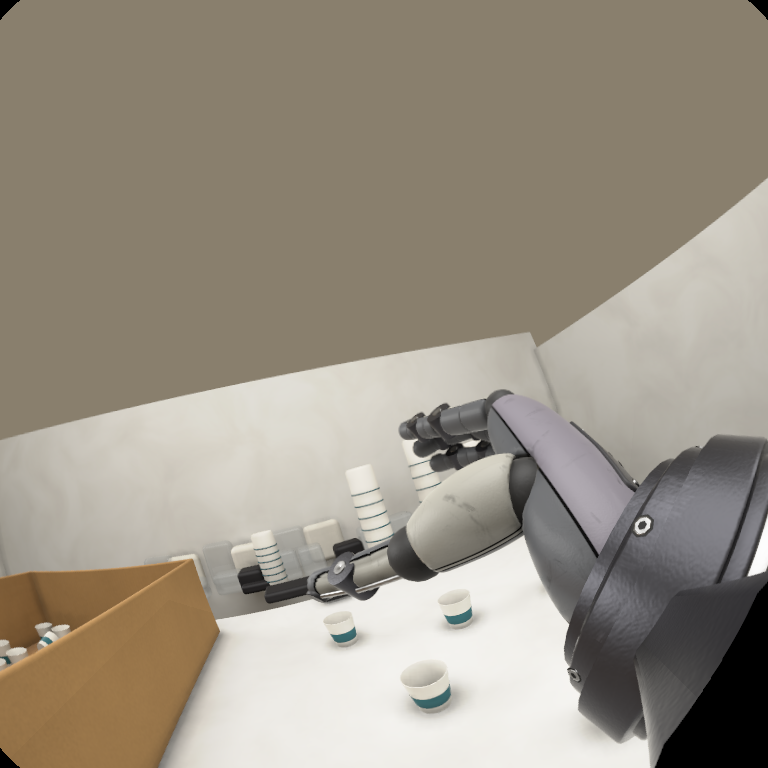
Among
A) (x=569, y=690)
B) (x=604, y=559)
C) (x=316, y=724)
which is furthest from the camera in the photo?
(x=316, y=724)

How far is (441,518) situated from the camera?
0.08m

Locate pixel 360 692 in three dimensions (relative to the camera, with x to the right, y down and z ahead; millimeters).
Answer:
(-41, 543, 373)

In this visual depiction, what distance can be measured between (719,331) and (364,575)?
1.91 metres

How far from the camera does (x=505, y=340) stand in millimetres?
2220

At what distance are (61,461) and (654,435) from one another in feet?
11.37

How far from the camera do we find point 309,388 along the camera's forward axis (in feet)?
5.57

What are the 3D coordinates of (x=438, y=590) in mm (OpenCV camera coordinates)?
(154, 583, 762)

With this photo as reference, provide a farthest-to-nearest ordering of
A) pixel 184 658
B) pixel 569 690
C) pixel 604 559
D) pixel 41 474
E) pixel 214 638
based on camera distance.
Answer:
pixel 41 474 → pixel 214 638 → pixel 184 658 → pixel 569 690 → pixel 604 559

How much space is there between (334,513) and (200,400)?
92.0cm

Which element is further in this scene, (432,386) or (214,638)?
(432,386)

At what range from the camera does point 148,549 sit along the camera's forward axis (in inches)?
45.63

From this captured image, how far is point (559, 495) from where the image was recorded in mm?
59

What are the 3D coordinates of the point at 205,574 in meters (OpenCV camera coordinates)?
(-0.889, 0.949, 1.218)

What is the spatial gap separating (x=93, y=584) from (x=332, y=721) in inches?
36.05

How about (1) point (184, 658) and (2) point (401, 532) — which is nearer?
(2) point (401, 532)

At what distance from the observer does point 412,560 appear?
81 millimetres

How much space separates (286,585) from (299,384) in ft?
3.37

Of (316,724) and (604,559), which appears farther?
(316,724)

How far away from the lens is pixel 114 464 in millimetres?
1235

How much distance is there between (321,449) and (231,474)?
0.49 metres

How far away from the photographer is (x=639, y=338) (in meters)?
1.43

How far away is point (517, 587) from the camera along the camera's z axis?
61.6cm
